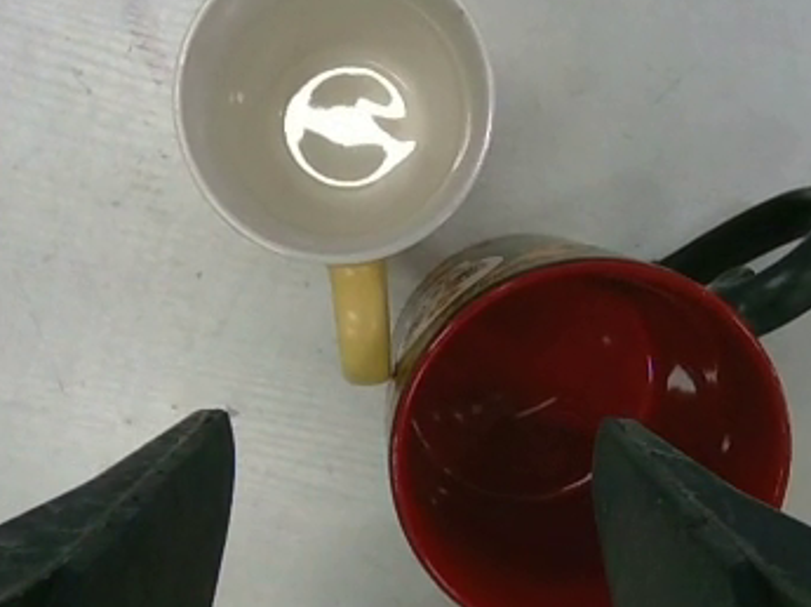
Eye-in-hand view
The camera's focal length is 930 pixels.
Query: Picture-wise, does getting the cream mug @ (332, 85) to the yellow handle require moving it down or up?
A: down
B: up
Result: A: down
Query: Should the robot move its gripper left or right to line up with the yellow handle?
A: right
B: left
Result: B: left
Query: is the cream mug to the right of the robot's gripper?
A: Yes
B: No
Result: B: No
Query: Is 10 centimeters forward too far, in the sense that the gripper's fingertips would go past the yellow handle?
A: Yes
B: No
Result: A: Yes
